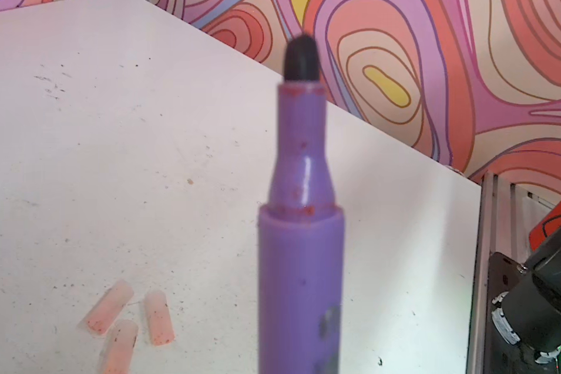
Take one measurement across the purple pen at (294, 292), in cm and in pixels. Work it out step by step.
Actual span ≈ 1.3 cm
Edge pixels: (259, 292), (341, 292)
Span in pixels = 341 − 259 = 82 px
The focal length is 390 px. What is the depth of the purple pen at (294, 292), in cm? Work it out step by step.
Depth = focal length × actual span ÷ span in pixels = 390 × 1.3 ÷ 82 = 6.2 cm
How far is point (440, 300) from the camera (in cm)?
41.6
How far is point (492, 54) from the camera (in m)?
0.58
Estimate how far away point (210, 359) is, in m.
0.30
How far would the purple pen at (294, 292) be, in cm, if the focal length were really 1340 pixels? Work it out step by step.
Depth = focal length × actual span ÷ span in pixels = 1340 × 1.3 ÷ 82 = 21.2 cm
